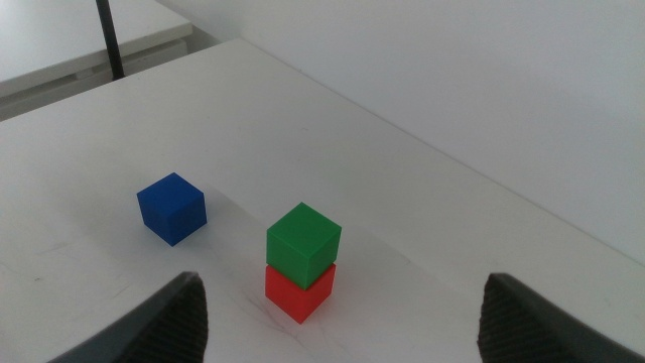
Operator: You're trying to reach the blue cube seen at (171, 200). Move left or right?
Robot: Left
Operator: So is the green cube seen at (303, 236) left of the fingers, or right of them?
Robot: Left
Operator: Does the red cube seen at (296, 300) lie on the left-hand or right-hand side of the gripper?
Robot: Left
